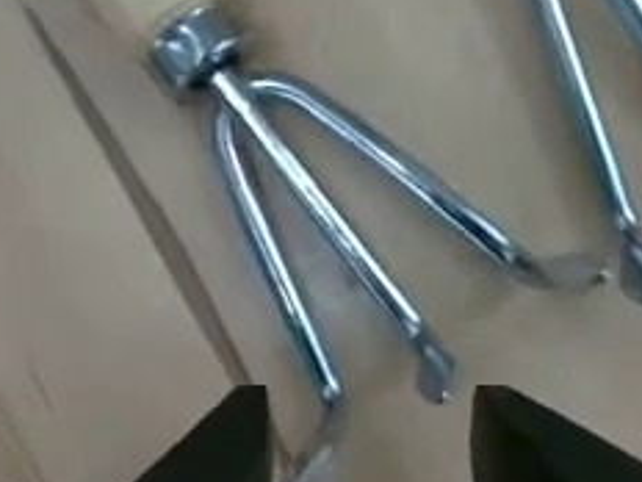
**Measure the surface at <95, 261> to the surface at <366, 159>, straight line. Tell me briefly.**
Looks like 0.043 m.

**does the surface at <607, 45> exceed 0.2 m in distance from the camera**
Nope.

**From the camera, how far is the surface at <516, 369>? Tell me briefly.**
0.120 m or so.

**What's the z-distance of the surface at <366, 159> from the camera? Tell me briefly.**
Roughly 0.125 m.

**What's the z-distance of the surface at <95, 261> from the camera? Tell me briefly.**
The depth is 0.132 m.

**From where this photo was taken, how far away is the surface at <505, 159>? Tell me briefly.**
Roughly 0.122 m from the viewpoint.

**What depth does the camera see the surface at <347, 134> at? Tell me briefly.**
Roughly 0.124 m from the viewpoint.

